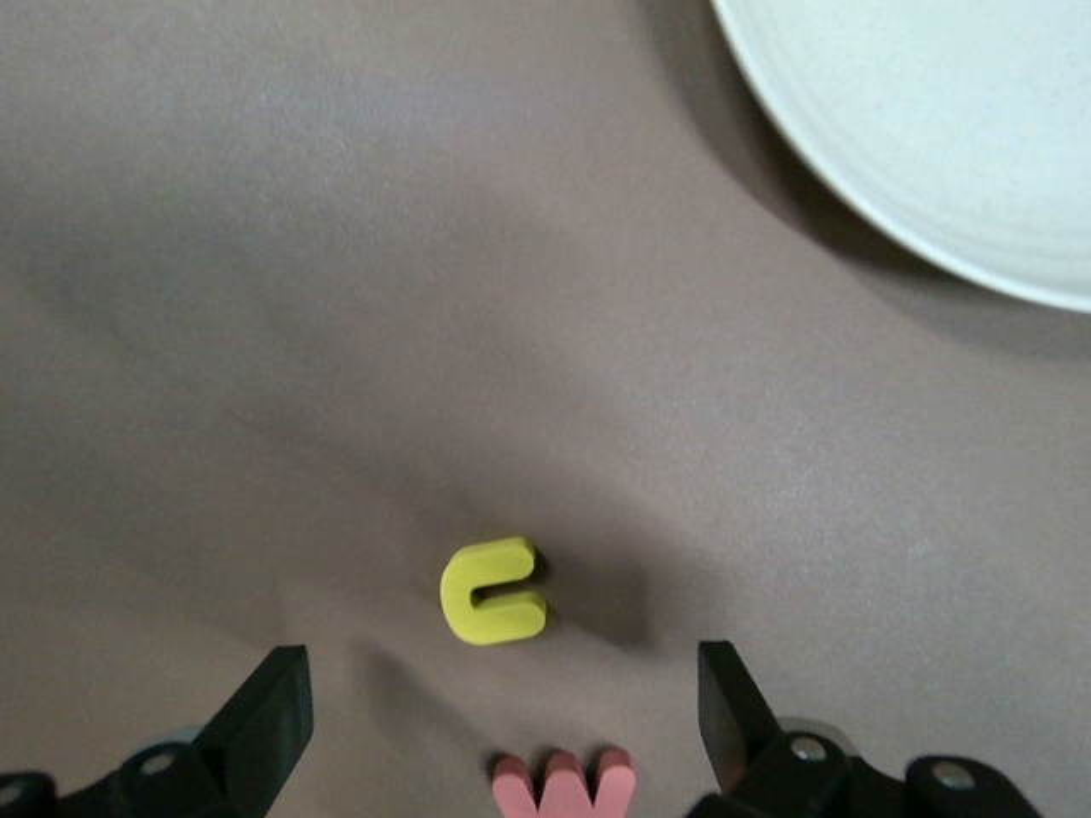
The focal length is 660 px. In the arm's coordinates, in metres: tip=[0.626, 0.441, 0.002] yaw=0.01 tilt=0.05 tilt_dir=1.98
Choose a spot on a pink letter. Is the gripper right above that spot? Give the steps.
Pink letter: pixel (563, 784)
Going straight down, the gripper lands at: (507, 644)
Gap right in the picture: about 0.015 m
Gap up in the picture: about -0.035 m
Picture right, in the arm's axes = (cos(yaw), sin(yaw)) = (cos(0.01), sin(0.01)) = (1.000, 0.010)
Picture up, in the arm's axes = (-sin(yaw), cos(yaw)) = (-0.010, 1.000)
Move = gap right * picture right + gap up * picture up = 0.015 * (1.000, 0.010) + (-0.035) * (-0.010, 1.000) = (0.015, -0.035) m
Goal = tip + move = (0.626, 0.441) + (0.015, -0.035) = (0.641, 0.406) m
Length of the move = sqrt(0.015^2 + (-0.035)^2) = 0.038 m
Lined up (within 0.02 m)? 0.038 >= 0.02, so no
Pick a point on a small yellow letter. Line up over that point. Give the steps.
Small yellow letter: pixel (459, 593)
Going straight down, the gripper lands at: (507, 644)
Gap right in the picture: about -0.010 m
Gap up in the picture: about 0.016 m
Picture right, in the arm's axes = (cos(yaw), sin(yaw)) = (cos(0.01), sin(0.01)) = (1.000, 0.010)
Picture up, in the arm's axes = (-sin(yaw), cos(yaw)) = (-0.010, 1.000)
Move = gap right * picture right + gap up * picture up = -0.010 * (1.000, 0.010) + 0.016 * (-0.010, 1.000) = (-0.010, 0.016) m
Goal = tip + move = (0.626, 0.441) + (-0.010, 0.016) = (0.616, 0.457) m
Length of the move = sqrt((-0.010)^2 + 0.016^2) = 0.019 m
Lined up before the move (within 0.02 m)? 0.019 < 0.02, so yes
